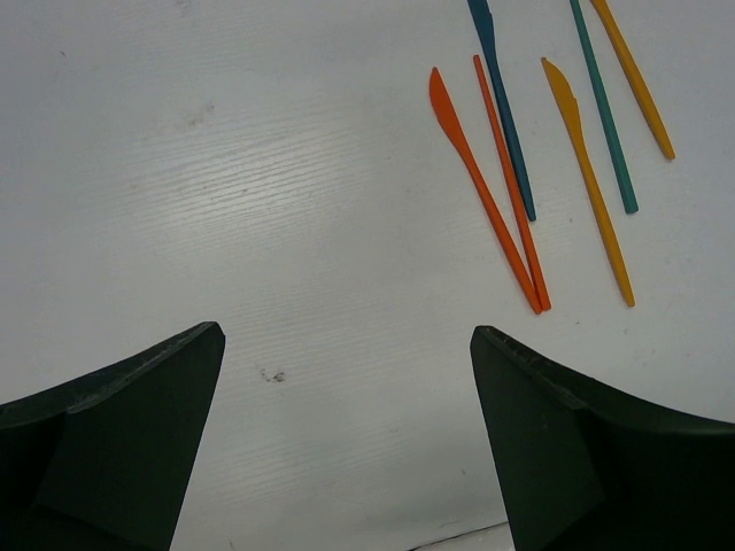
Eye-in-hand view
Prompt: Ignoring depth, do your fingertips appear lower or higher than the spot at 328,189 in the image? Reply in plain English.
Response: The fingertips are lower in the image.

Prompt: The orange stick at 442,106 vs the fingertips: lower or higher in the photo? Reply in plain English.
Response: The orange stick at 442,106 is higher in the photo.

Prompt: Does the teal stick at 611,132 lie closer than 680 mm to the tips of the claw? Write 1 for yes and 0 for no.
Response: 1

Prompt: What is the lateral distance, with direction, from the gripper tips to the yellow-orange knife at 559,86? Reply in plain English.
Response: Best guess: 145 mm right.

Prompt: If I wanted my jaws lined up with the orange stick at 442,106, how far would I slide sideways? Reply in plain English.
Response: Estimate: 60 mm right.

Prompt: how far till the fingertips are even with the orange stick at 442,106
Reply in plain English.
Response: 213 mm from the fingertips.

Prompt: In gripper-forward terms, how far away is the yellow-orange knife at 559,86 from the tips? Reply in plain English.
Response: It's 229 mm.

